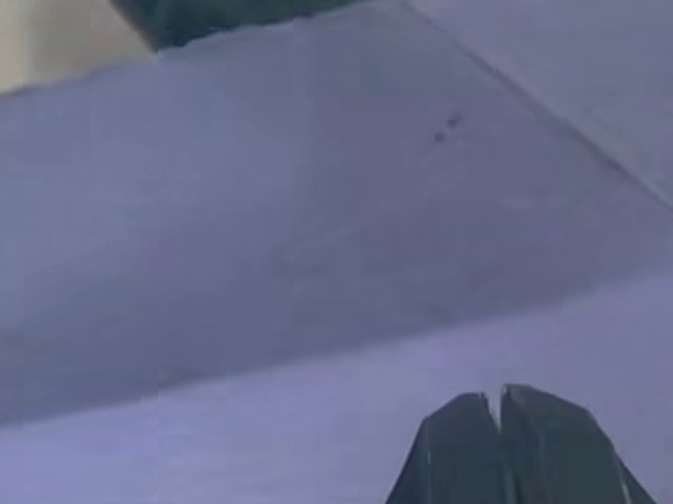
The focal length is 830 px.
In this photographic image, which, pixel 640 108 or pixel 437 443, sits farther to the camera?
pixel 640 108

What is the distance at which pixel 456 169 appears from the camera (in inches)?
4.22

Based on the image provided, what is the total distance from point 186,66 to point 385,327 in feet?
0.136

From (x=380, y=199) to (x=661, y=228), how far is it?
0.039m

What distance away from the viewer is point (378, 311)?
112 millimetres

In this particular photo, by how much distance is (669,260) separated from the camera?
11.1 centimetres

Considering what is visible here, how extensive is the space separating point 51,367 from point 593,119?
78 millimetres

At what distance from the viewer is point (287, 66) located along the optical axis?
4.05 inches

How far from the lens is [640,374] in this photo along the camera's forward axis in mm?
103

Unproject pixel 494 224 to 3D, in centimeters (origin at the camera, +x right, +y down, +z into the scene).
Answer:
(2.1, -0.4, 11.0)

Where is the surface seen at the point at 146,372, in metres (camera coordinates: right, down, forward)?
(-0.025, 0.016, 0.114)

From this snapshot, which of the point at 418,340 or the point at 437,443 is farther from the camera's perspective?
the point at 418,340

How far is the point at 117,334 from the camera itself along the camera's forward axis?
113mm

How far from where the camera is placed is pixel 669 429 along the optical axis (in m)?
0.097

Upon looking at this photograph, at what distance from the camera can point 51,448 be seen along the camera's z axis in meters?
0.110

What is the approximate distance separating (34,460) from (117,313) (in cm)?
2.2

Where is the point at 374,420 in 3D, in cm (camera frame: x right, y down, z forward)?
(0.5, 2.2, 10.6)

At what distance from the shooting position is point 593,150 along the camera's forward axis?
10.7 centimetres

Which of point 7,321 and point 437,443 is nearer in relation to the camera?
point 437,443
